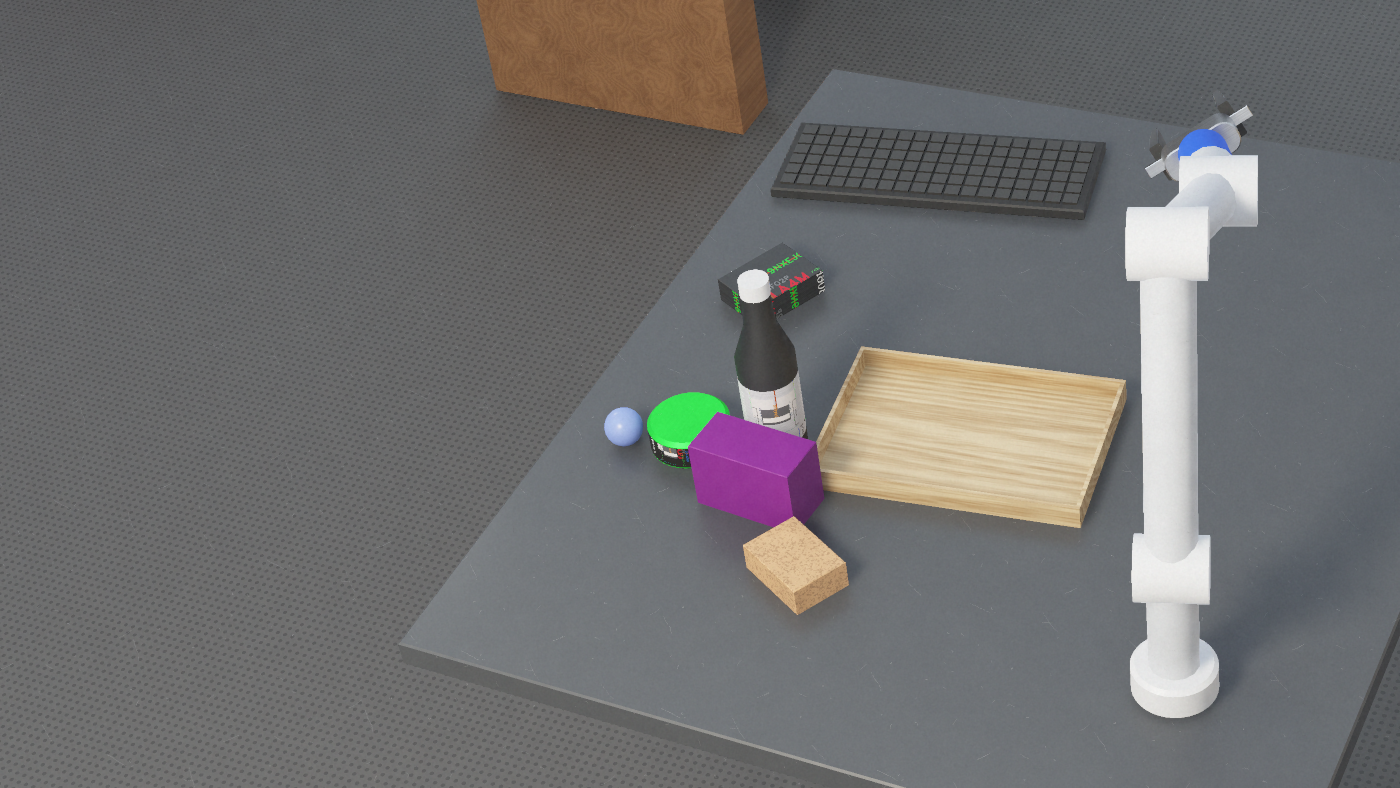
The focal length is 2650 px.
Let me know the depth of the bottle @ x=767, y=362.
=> 2.56 m
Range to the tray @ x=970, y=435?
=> 2.66 m
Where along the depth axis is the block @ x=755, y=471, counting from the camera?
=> 2.56 m
